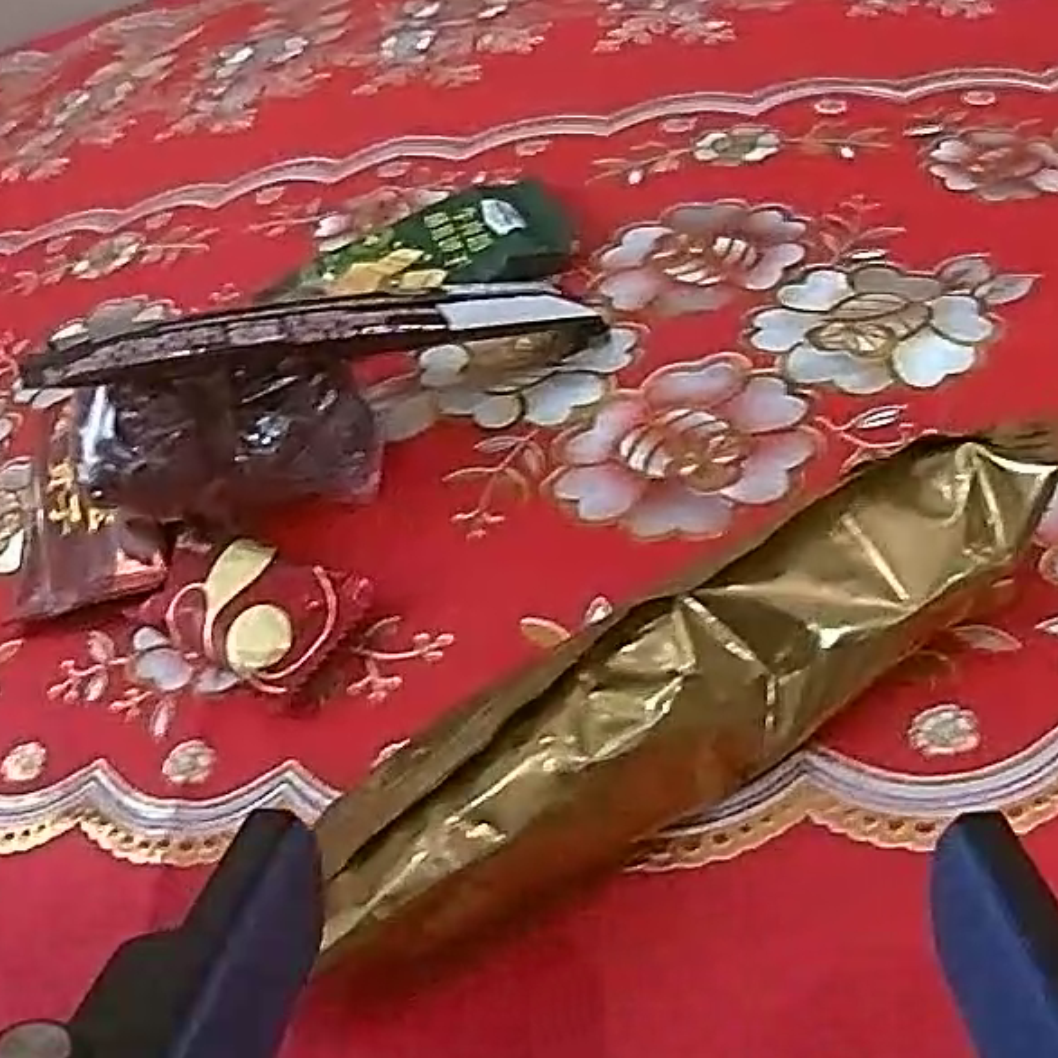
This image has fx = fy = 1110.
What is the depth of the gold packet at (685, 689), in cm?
19.9
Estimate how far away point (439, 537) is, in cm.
25.1
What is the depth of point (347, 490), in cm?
26.1
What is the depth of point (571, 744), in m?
0.18
